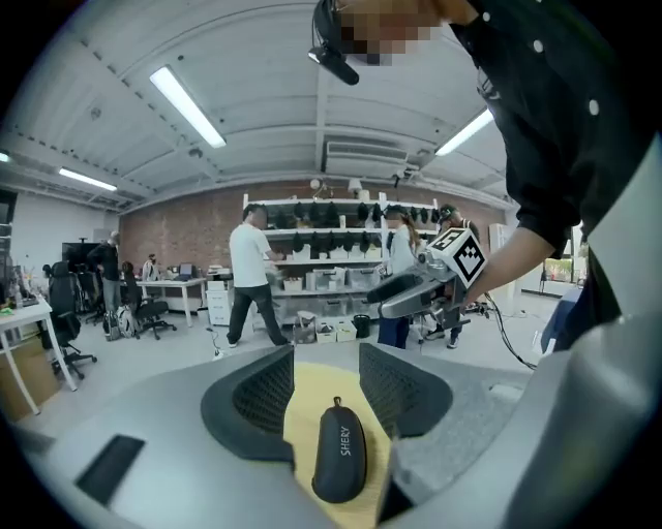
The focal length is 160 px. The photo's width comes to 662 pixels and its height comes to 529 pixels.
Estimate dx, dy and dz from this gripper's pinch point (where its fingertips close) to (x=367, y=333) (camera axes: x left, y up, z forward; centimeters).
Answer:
(-46.1, -76.2, 170.4)

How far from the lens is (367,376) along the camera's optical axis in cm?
9.2

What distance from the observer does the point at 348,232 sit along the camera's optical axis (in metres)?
2.118

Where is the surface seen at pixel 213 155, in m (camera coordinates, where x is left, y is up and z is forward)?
(2.030, 1.964, 2.013)

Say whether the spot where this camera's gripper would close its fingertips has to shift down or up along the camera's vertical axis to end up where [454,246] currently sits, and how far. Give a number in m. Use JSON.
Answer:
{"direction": "up", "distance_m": 0.084}

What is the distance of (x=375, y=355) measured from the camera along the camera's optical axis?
0.285 ft

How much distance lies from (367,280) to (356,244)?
530 millimetres

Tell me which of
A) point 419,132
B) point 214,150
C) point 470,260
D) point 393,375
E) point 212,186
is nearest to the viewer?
point 393,375

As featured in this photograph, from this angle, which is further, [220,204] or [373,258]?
[220,204]

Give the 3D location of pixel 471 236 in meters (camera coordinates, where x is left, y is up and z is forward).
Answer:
(-0.209, 0.046, 0.182)

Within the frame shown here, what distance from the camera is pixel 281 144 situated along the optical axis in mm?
2085

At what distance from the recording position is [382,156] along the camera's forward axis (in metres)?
2.006

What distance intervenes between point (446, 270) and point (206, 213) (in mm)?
3595

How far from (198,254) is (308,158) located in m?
2.730

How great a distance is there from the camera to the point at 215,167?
2.324 metres

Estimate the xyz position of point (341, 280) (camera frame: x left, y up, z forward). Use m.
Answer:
(-0.167, -0.183, 2.120)

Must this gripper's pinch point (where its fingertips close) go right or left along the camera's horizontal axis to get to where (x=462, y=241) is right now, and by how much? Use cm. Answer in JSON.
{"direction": "right", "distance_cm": 18.5}

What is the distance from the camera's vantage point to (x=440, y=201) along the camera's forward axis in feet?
8.818

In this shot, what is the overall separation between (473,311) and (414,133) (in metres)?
3.046

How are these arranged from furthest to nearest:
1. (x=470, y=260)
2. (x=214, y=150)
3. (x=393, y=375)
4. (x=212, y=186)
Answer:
(x=212, y=186), (x=214, y=150), (x=470, y=260), (x=393, y=375)

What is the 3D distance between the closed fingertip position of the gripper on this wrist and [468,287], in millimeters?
212

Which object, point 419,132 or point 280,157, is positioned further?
point 280,157

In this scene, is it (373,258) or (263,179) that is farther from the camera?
(263,179)

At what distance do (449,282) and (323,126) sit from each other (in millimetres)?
2432

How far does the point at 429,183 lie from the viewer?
101.54 inches

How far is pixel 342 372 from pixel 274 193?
2.894 metres

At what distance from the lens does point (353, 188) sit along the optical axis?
2.168 m
